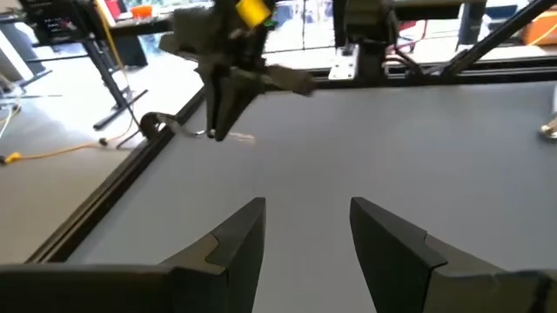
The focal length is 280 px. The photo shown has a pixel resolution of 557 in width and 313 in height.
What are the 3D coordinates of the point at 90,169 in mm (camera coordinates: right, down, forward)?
(-1377, 78, 2021)

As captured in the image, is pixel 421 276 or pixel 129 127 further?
pixel 129 127

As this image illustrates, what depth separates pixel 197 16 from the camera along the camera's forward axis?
0.813ft

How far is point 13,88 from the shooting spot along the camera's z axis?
3368mm

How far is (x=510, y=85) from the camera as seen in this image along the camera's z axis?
19.41 inches

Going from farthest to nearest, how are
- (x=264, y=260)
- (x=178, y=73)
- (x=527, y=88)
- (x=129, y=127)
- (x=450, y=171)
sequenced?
(x=178, y=73)
(x=129, y=127)
(x=527, y=88)
(x=450, y=171)
(x=264, y=260)

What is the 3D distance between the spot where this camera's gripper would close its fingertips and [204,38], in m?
0.217

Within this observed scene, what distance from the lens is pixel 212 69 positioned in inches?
11.41

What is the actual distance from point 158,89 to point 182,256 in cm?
325.9

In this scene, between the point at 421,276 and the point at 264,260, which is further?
the point at 264,260

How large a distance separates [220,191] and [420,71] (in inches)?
17.37

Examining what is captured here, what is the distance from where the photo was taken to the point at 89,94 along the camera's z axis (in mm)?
3179

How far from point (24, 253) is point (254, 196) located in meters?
1.798

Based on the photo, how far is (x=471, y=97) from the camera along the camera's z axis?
0.484 meters

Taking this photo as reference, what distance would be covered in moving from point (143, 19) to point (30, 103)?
2338 mm

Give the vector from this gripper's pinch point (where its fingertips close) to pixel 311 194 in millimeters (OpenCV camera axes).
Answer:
(29, 27, 257)

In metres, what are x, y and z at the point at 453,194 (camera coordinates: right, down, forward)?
(0.205, 0.042, 0.332)

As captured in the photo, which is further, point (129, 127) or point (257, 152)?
point (129, 127)

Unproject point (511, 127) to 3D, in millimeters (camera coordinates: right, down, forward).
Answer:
(338, -47, 409)

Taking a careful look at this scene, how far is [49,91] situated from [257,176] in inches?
167.36

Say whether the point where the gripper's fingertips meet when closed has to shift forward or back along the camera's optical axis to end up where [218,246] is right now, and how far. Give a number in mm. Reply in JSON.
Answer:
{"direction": "back", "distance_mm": 43}

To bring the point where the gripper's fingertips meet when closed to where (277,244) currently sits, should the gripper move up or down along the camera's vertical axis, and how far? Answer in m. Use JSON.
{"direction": "down", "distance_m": 0.077}

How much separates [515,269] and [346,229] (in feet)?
0.512

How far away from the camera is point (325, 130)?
47.0 cm

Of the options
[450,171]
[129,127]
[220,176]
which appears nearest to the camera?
[450,171]

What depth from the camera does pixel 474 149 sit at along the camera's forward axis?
0.386 metres

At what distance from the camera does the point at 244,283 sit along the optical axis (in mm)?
73
